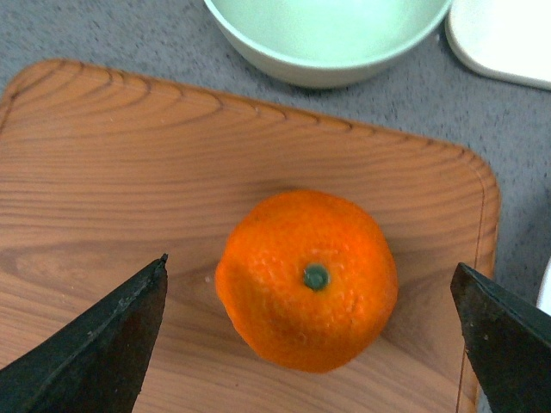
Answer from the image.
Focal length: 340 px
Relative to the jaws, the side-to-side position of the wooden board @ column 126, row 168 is 94 mm left.
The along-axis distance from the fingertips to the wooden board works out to 102 mm.
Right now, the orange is 12 mm from the gripper tips.
